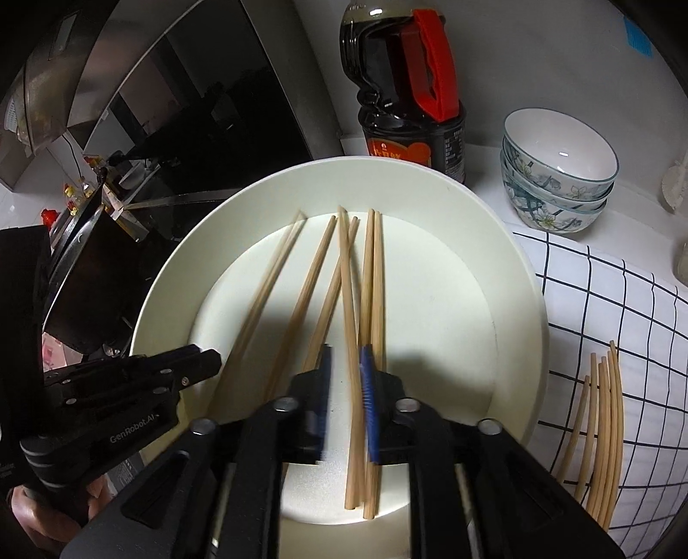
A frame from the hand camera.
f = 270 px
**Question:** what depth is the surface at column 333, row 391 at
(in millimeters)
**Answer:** 168 millimeters.

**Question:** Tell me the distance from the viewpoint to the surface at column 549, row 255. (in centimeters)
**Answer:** 18.0 centimeters.

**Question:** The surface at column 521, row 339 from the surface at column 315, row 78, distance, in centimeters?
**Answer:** 33.0 centimeters.

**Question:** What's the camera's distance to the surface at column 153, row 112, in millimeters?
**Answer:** 306 millimeters.

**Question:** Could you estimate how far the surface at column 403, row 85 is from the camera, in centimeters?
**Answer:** 15.4 centimeters.

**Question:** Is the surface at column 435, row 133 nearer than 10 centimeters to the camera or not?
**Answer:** Nope.

